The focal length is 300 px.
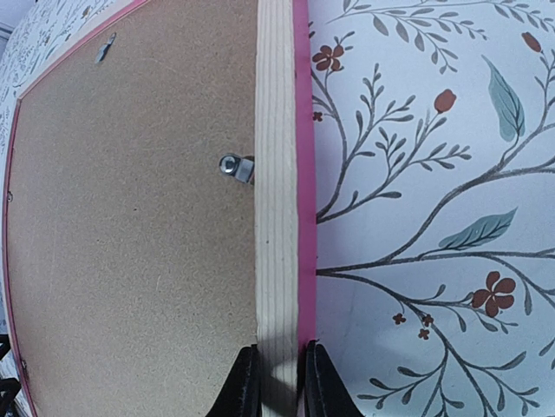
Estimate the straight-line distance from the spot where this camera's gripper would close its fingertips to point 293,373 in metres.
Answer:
0.01

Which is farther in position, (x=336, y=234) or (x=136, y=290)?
(x=136, y=290)

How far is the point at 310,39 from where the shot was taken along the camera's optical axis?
0.359ft

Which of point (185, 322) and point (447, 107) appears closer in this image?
point (447, 107)

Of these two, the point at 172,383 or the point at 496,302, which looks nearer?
the point at 496,302

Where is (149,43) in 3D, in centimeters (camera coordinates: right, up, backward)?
(-7.3, 9.2, -13.8)

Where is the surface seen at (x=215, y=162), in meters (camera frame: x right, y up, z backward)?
(-0.025, 0.017, -0.114)

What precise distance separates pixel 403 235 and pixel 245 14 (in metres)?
0.12

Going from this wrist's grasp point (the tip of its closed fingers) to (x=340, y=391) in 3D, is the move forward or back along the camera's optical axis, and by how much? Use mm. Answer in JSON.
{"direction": "back", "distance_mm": 30}

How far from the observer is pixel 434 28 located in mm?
89

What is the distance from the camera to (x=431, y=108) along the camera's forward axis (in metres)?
0.09

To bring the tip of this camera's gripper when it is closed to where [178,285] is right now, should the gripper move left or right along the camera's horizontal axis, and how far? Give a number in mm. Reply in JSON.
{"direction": "left", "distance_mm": 44}

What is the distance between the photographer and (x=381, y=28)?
0.10m

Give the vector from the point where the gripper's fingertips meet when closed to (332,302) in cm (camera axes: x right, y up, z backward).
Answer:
(1.8, 1.8, -0.7)

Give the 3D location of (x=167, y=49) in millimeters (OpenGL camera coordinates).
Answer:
(-58, 81, -132)

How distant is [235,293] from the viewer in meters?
0.11

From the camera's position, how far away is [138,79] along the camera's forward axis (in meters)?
0.14

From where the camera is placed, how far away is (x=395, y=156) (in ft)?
0.31

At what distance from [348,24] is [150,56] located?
0.339 feet

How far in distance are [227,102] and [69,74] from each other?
161mm

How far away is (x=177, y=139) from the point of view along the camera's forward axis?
122 mm

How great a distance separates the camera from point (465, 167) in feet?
0.28

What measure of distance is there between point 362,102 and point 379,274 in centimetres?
6.1

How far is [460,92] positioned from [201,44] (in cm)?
11.5

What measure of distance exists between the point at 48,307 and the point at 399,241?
231mm
